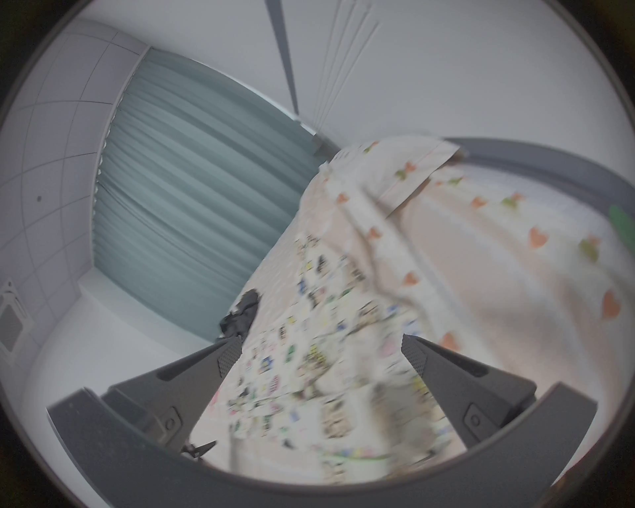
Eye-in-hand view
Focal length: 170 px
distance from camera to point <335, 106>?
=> 47.1cm
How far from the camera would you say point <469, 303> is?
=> 14.1cm
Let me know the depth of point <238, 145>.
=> 126.4cm
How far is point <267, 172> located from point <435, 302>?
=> 157.3cm
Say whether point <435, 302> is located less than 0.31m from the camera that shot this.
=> yes
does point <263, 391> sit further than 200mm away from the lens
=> yes
